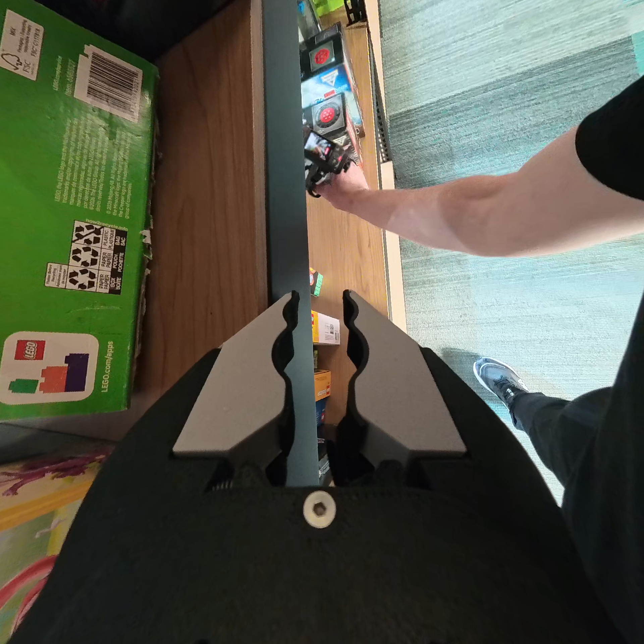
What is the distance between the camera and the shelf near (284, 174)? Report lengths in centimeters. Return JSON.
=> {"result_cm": 16.8}
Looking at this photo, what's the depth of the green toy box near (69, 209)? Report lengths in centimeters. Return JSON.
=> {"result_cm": 12.7}
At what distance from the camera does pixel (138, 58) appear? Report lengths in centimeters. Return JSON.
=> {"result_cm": 15.0}
